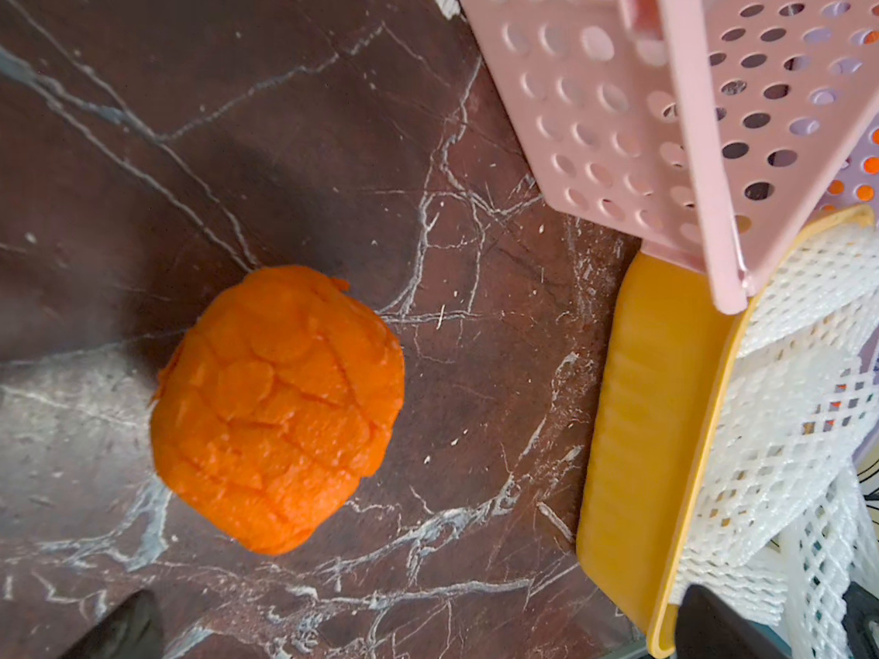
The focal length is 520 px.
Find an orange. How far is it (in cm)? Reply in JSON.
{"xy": [282, 379], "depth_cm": 10.8}
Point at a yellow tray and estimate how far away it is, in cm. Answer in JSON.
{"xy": [675, 343], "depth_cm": 23.1}
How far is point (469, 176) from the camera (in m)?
0.186
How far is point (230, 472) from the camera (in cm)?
10.9
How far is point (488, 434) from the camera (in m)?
0.243
